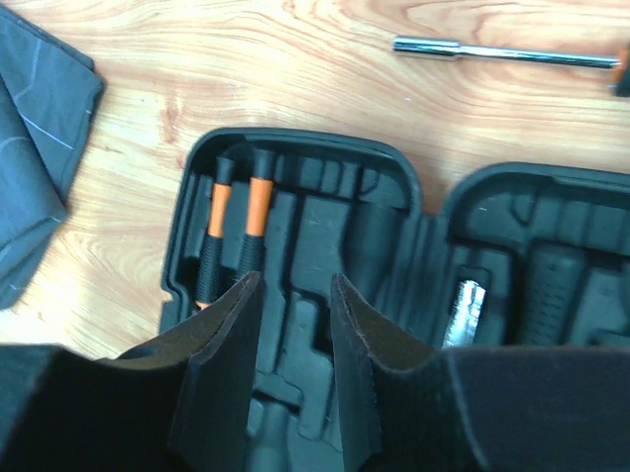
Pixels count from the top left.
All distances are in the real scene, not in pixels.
Distance (the point at (x=178, y=54), the point at (x=320, y=110)) ... 120 millimetres
which nearer the point at (x=320, y=110) or the point at (x=543, y=305) ... the point at (x=543, y=305)
the point at (x=476, y=36)–the point at (x=543, y=305) distance ... 137 millimetres
sensor-to-point at (x=178, y=54) distance ... 271 millimetres
depth of the point at (x=285, y=118) ... 240 millimetres
